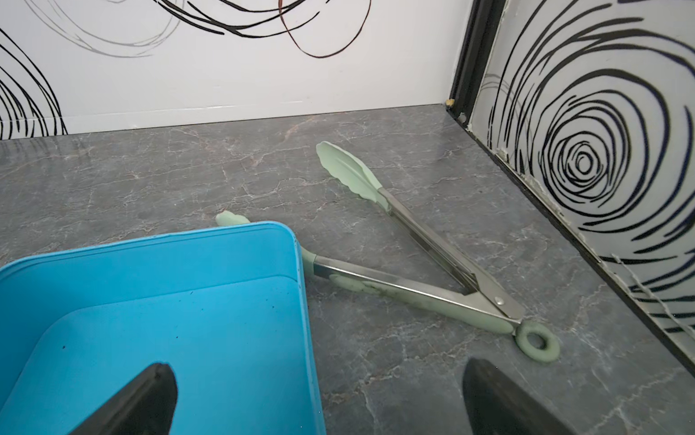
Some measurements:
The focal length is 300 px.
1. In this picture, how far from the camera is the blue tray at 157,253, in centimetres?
Roughly 18.6 centimetres.
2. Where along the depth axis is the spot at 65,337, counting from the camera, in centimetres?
Roughly 18.6 centimetres.
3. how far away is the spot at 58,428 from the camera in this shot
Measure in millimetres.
Roughly 152 millimetres.
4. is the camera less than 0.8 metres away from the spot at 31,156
Yes.
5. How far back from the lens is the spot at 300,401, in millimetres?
Roughly 172 millimetres.
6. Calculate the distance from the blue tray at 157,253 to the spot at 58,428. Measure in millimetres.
Roughly 97 millimetres.
